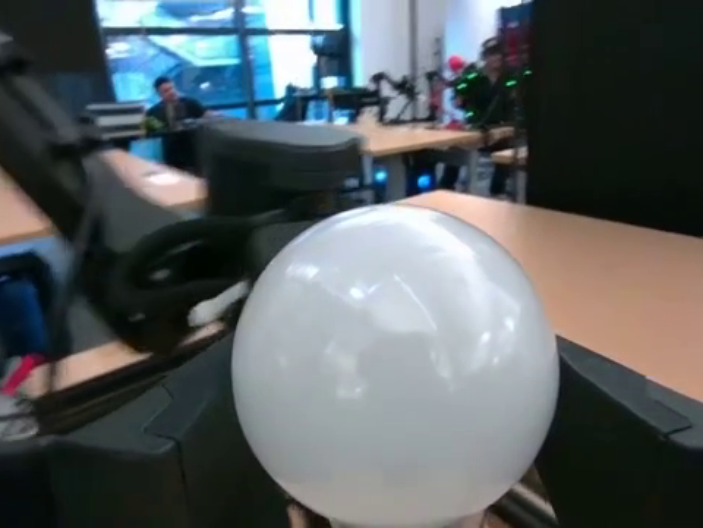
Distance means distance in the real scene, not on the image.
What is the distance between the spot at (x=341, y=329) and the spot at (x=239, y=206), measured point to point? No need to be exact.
17 cm.
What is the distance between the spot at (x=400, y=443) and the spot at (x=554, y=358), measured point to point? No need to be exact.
3 cm.
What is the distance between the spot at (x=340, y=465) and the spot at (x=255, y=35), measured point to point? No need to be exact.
523 cm.
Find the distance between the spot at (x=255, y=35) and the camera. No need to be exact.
470 cm.
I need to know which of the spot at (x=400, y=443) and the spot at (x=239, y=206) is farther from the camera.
The spot at (x=239, y=206).
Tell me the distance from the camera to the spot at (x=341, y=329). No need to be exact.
7 cm.
